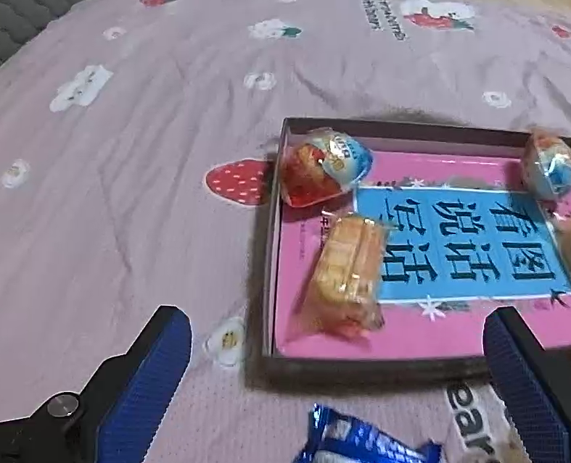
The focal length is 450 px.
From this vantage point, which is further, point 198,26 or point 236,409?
point 198,26

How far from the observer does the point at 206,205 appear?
347 mm

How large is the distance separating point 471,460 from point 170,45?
54.6 cm

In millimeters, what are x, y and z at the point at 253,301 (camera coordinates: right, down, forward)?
(-21, 45, 290)

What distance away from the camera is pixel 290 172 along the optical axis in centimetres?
33.2

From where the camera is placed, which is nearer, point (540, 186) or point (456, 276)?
point (456, 276)

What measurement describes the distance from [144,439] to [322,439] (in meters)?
0.150

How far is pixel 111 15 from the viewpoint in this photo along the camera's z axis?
1.993 feet

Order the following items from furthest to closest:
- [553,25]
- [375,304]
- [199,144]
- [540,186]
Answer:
[553,25] → [199,144] → [540,186] → [375,304]

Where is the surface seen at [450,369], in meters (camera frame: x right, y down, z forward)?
(0.094, 0.082, 0.240)

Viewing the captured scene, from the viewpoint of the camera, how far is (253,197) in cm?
35.6

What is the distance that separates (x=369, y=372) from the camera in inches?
9.42

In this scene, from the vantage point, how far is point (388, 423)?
236 mm

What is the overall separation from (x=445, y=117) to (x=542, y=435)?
39.8 cm

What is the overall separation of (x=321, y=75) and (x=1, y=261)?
371 millimetres

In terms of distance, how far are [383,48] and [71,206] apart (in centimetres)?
42.1

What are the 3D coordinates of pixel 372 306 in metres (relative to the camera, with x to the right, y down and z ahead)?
(0.052, 0.046, 0.267)

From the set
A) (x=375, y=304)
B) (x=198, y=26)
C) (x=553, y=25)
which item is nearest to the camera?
(x=375, y=304)

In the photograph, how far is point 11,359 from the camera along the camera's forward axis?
24.1 centimetres

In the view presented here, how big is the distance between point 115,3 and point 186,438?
690 millimetres

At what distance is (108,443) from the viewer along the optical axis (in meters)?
0.074

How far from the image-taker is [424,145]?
39.4cm

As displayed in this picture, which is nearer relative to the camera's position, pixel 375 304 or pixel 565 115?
pixel 375 304
